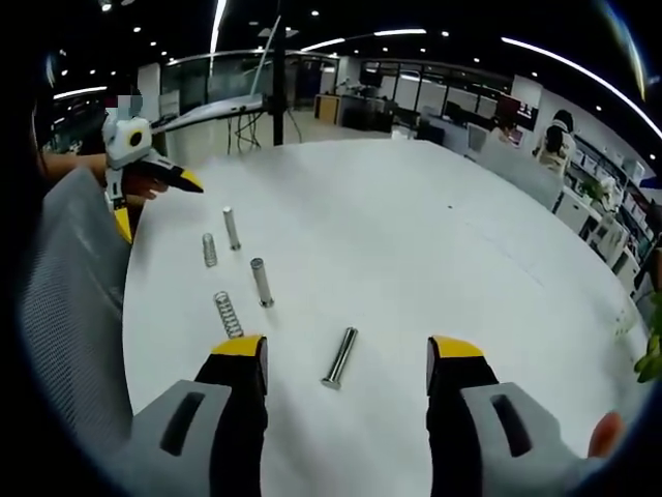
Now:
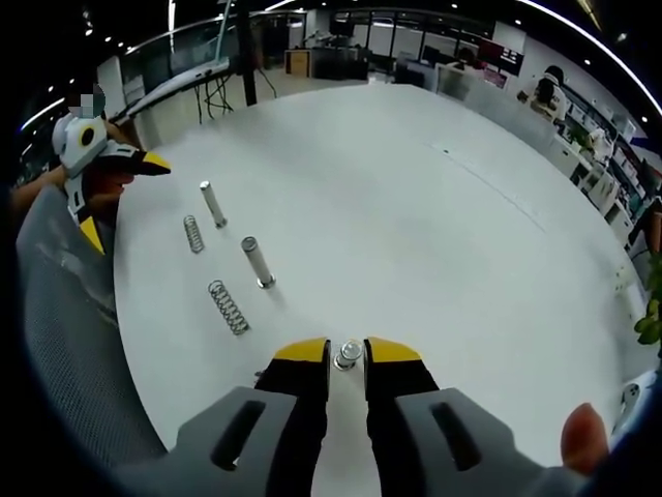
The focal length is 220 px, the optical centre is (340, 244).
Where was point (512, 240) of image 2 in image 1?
[503, 291]
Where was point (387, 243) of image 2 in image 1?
[379, 285]
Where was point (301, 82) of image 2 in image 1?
[327, 129]
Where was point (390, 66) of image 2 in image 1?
[413, 121]
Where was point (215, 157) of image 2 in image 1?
[239, 189]
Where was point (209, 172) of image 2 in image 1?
[233, 200]
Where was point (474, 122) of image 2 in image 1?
[484, 179]
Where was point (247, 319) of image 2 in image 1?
[243, 329]
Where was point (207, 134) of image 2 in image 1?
[234, 164]
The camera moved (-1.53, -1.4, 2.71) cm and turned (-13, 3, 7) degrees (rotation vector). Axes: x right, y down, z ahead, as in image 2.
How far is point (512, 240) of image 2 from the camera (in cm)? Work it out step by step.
In image 1: (503, 291)
Lens distortion: too large to triangulate
Estimated depth ~ 24.1 cm
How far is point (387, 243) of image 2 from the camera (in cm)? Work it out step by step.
In image 1: (379, 285)
Lens distortion: small
With the camera's turn undone = (379, 285) rotated by (13, -3, -7) degrees = (368, 230)
Disparity in x = 368 - 387 = -19 px
Pixels from centre = 368 - 340 = 28 px
Depth = (focal length * move right - pixels from centre * move ahead) / disparity = (220 * (-1.53) - 28 * 2.71) / (-19) = (-336.6 - 75.88) / (-19) = -412.48 / (-19) = 21.7 cm
